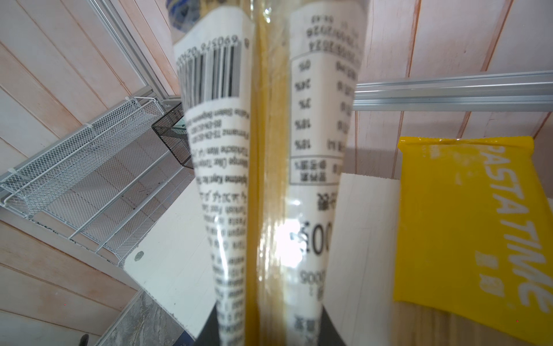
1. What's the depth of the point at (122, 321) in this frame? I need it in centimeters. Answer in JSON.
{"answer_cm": 57.9}
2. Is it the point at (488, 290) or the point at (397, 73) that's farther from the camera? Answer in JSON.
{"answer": "point at (397, 73)"}
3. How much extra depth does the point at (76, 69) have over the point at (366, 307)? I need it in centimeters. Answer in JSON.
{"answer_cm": 33.3}
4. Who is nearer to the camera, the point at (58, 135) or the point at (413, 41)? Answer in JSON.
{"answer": "point at (413, 41)"}
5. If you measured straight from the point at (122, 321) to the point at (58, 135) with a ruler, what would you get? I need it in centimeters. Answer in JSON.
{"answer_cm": 52.0}
